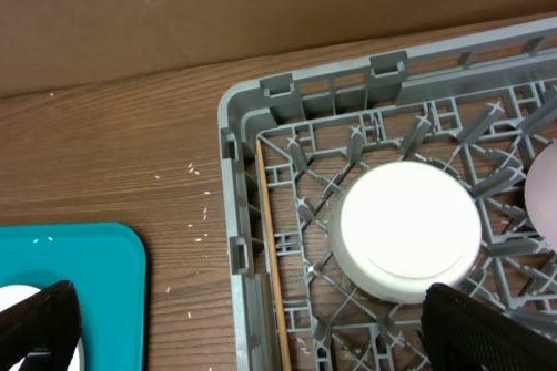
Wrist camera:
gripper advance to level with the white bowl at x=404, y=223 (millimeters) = 154
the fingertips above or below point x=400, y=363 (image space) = above
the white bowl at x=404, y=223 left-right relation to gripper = right
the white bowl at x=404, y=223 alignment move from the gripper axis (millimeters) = right by 113 / down by 75
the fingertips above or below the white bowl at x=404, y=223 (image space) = below
